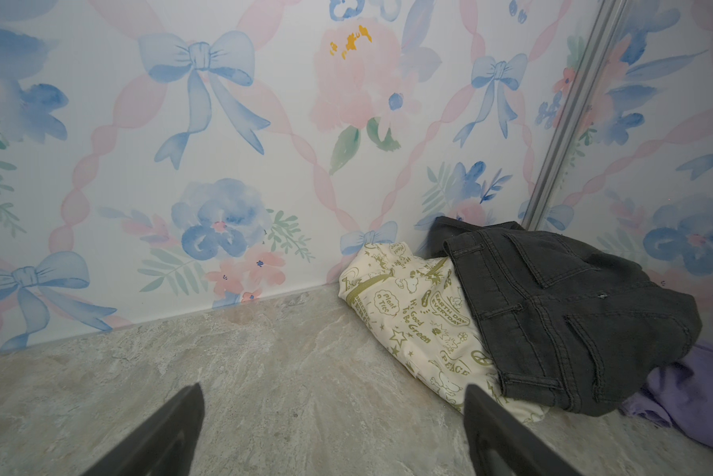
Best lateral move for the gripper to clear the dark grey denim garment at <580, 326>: left.
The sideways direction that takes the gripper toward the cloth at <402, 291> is right.
